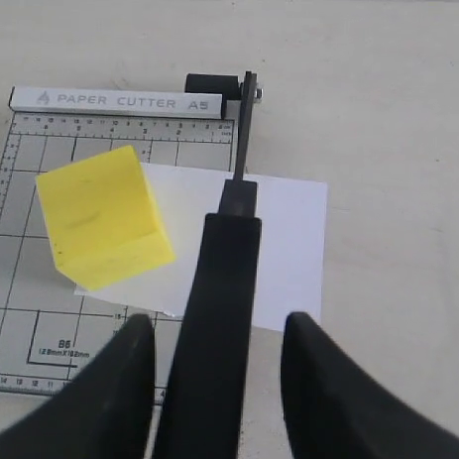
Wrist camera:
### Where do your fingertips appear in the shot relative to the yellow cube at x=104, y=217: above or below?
In the shot, the fingertips are below the yellow cube at x=104, y=217.

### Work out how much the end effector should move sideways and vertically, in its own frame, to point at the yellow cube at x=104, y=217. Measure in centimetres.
The gripper should go 6.4 cm left and 2.5 cm down.

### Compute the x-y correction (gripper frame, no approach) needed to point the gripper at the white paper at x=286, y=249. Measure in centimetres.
Go 4.7 cm right and 6.4 cm down.

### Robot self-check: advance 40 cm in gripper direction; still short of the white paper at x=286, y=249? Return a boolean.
false

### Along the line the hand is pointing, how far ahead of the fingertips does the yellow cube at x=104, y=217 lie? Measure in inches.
6.3 in along the approach axis.

